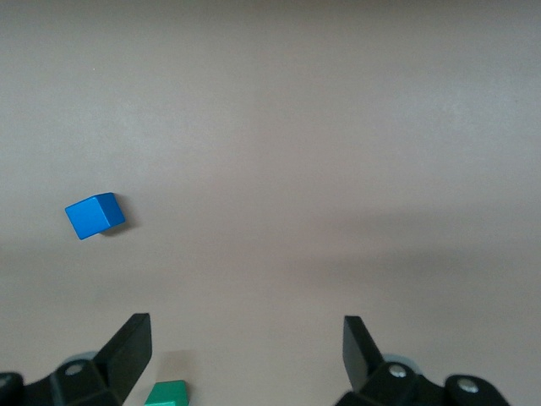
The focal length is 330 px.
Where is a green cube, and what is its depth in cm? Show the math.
Location: (167, 393)
Endpoints: (150, 393), (186, 393)
Size in pixels = 186 - 150 = 36 px
True size: about 5.5 cm
Depth = focal length * true size / size in pixels = 330 * 5.5 / 36 = 50.4 cm
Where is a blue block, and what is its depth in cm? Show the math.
Location: (96, 213)
Endpoints: (87, 198), (102, 231)
Size in pixels = sqrt((102 - 87)^2 + (231 - 198)^2) = 36 px
True size: about 5.0 cm
Depth = focal length * true size / size in pixels = 330 * 5.0 / 36 = 45.8 cm
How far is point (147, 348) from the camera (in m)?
0.145
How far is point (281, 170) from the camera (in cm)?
49.6
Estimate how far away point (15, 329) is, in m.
0.526
